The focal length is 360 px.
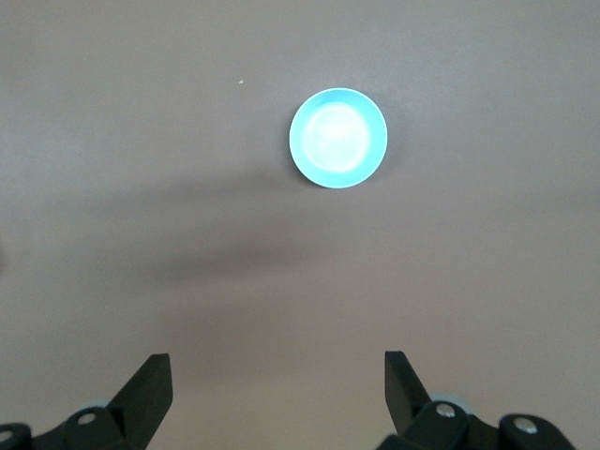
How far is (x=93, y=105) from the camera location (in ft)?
1.56

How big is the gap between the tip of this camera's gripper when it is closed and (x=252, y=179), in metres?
0.36

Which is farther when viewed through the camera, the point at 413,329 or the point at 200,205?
the point at 413,329

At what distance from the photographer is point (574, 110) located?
0.47 meters

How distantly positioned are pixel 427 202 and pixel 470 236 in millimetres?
81

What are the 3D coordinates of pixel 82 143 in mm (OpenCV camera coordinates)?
(-298, -112, 487)

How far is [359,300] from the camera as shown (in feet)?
1.75

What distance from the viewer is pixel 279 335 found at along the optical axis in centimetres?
54.9

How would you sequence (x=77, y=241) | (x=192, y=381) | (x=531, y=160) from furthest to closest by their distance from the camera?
(x=192, y=381) > (x=77, y=241) > (x=531, y=160)

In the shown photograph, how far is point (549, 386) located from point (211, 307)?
1.776 ft

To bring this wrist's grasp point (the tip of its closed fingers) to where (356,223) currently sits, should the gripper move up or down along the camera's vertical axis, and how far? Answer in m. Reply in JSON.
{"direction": "up", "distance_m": 0.064}

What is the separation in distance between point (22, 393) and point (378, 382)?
56.8 cm

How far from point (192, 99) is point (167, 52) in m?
0.07

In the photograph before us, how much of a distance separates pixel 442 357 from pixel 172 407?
0.43 m

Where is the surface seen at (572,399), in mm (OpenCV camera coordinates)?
(428, 275, 570)

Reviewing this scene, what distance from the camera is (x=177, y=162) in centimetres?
49.2

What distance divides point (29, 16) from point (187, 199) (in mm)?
294

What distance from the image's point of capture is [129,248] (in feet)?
1.71

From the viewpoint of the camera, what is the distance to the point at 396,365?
0.13 metres

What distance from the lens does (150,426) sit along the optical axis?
0.13m

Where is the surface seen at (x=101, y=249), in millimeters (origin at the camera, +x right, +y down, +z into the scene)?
(-290, 34, 522)

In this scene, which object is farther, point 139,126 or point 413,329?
point 413,329

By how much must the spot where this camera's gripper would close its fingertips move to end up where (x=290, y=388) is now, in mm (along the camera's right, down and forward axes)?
(-8, 196, 406)

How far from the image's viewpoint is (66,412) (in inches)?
22.98

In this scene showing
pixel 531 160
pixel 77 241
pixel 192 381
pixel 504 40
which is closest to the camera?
pixel 504 40

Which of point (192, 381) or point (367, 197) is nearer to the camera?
point (367, 197)

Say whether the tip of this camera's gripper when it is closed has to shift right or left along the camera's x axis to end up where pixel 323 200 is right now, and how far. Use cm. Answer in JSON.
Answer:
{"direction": "right", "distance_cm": 4.1}
